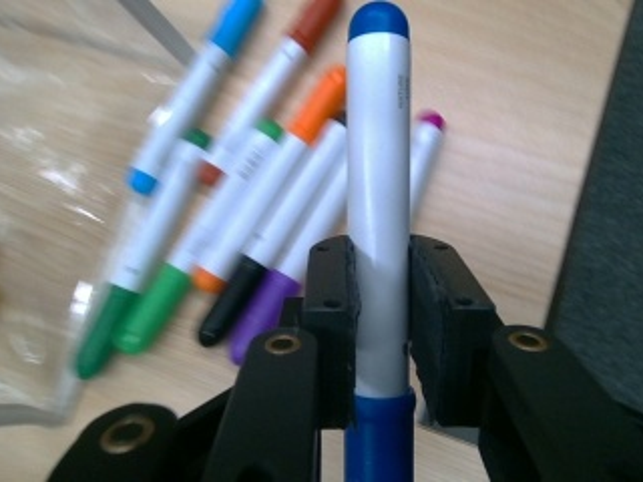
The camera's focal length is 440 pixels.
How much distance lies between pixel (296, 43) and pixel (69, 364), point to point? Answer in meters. 0.203 m
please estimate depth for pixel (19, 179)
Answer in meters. 0.253 m
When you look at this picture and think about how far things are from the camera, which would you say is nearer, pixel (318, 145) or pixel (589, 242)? pixel (318, 145)
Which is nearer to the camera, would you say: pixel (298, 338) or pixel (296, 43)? pixel (298, 338)
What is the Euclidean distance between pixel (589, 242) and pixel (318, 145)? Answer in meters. 0.785 m
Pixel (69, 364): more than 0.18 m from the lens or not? yep
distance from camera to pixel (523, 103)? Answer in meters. 0.226 m
